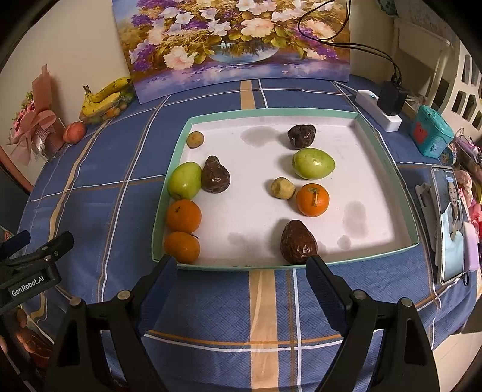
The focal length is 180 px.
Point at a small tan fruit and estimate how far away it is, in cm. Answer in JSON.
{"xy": [282, 187], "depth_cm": 19.2}
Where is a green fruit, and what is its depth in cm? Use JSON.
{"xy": [312, 163], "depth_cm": 19.0}
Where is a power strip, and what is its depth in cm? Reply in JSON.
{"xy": [367, 99], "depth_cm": 27.1}
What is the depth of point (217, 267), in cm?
15.5
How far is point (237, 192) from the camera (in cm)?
22.1
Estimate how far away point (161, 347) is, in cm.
13.9
